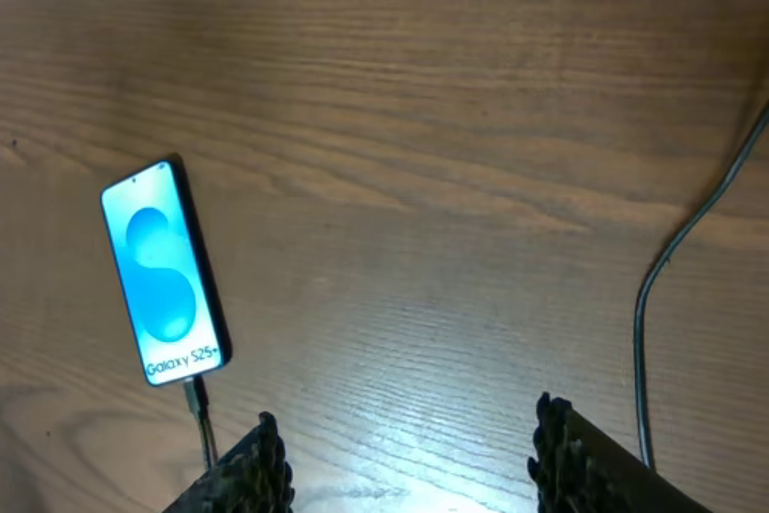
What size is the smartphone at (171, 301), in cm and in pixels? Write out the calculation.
True span ≈ 15.4 cm
Endpoints: (138, 173), (191, 374)
Span in the image = √((191 - 138)² + (374 - 173)²) = 208 px
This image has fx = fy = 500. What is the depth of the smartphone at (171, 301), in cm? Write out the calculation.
Distance = focal length × true span / span in the image = 500 × 15.4 / 208 = 37.0 cm
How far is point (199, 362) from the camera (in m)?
0.360
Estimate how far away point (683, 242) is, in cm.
26.9
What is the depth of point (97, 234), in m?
0.398
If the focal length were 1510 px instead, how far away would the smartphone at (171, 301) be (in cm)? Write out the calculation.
Distance = focal length × true span / span in the image = 1510 × 15.4 / 208 = 111.8 cm
